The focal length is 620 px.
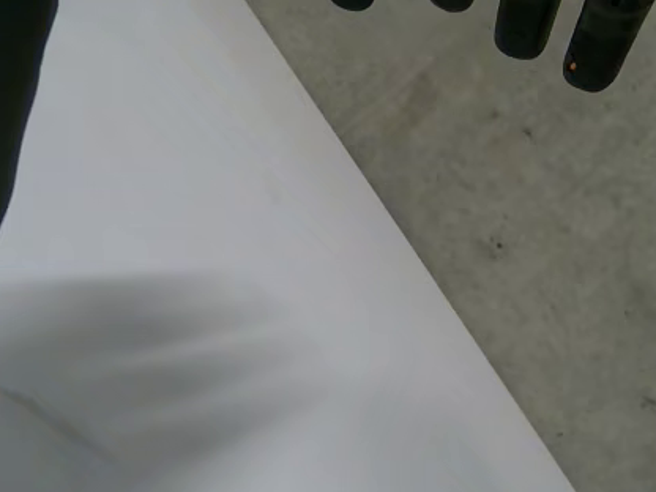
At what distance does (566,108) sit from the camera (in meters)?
0.611

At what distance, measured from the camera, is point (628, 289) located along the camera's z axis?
58.8cm

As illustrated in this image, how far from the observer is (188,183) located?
364 mm

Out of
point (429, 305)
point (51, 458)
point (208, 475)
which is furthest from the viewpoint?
point (429, 305)

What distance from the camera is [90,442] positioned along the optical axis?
208mm

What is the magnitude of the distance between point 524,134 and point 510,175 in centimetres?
4.4

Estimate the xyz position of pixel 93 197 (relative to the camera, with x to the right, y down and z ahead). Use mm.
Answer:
(-108, -22, 287)

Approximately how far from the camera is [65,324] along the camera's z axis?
0.230 m

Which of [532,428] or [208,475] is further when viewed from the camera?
[532,428]

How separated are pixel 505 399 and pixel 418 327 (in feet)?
0.483

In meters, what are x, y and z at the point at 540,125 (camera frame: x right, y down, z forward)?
(0.214, -0.122, 0.623)

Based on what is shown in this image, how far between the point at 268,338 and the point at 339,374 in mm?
60

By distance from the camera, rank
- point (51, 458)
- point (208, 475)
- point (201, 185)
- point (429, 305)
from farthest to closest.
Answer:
point (429, 305) > point (201, 185) > point (208, 475) > point (51, 458)

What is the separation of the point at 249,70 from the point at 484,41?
0.249 meters

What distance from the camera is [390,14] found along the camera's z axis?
2.273ft

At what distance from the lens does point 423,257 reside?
67.7 centimetres

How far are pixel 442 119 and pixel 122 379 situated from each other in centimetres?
51.2

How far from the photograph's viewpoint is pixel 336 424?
1.093 feet

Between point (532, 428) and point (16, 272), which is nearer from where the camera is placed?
point (16, 272)

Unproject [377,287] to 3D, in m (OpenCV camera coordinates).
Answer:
(0.041, 0.034, 0.509)

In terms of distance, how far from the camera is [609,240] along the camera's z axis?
0.595 metres

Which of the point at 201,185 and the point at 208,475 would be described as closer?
the point at 208,475

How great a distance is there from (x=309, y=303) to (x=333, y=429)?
90 millimetres
